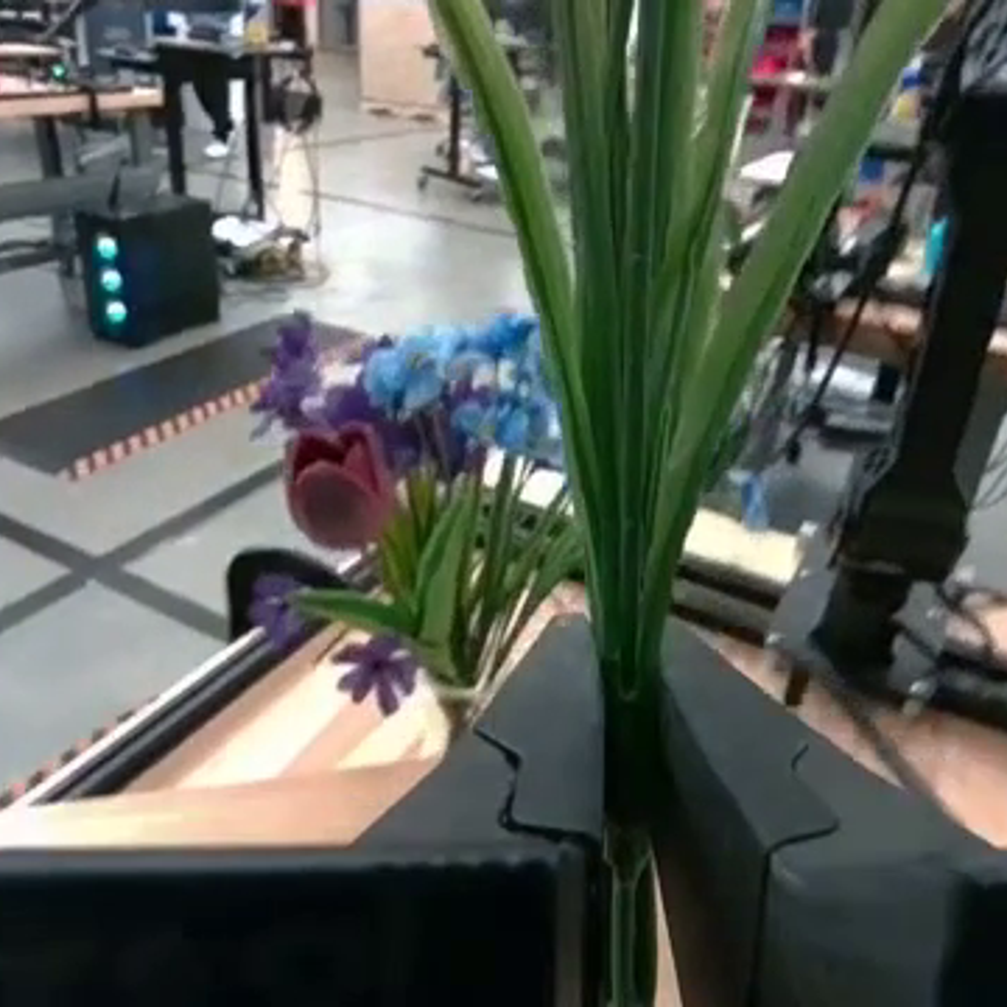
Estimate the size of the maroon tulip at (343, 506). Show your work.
Actual span ≈ 4.0 cm
Endpoints: (329, 432), (351, 548)
Span in pixels = √((351 − 329)² + (548 − 432)²) = 118 px
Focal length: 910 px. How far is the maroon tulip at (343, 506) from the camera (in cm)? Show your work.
Depth = focal length × actual span / span in pixels = 910 × 4.0 / 118 = 30.8 cm
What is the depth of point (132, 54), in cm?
356.0
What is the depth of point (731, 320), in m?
0.090
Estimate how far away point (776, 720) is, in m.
0.078
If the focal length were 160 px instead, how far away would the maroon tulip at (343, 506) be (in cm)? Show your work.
Depth = focal length × actual span / span in pixels = 160 × 4.0 / 118 = 5.4 cm
